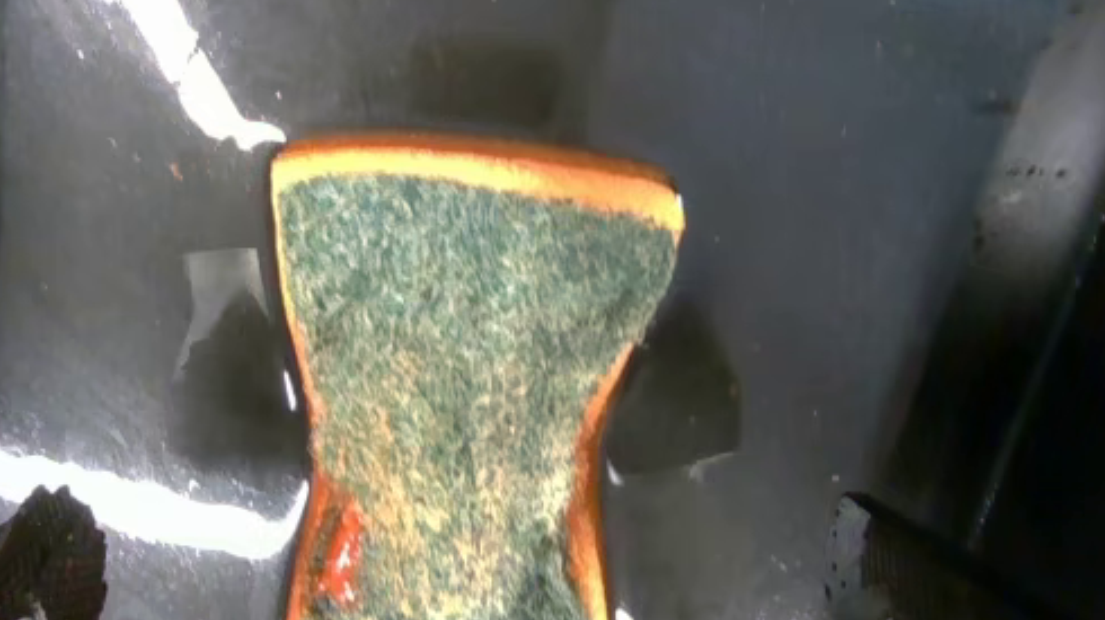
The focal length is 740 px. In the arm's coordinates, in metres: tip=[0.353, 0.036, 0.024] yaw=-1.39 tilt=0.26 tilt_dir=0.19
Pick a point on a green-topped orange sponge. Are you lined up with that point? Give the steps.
Green-topped orange sponge: at (463, 411)
Where the gripper would land: (458, 515)
Gap right in the picture ≈ 0.001 m
Gap up in the picture ≈ 0.015 m
Picture right, in the arm's axes = (cos(yaw), sin(yaw)) = (cos(-1.39), sin(-1.39)) = (0.180, -0.984)
Picture up, in the arm's axes = (-sin(yaw), cos(yaw)) = (0.984, 0.180)
Move = gap right × picture right + gap up × picture up = 0.001 × (0.180, -0.984) + 0.015 × (0.984, 0.180) = (0.015, 0.002) m
Target = tip + move = (0.353, 0.036) + (0.015, 0.002) = (0.368, 0.038) m
Length of the move = √(0.015² + 0.002²) = 0.015 m
Lined up (within 0.02 m)? 0.015 < 0.02, so yes
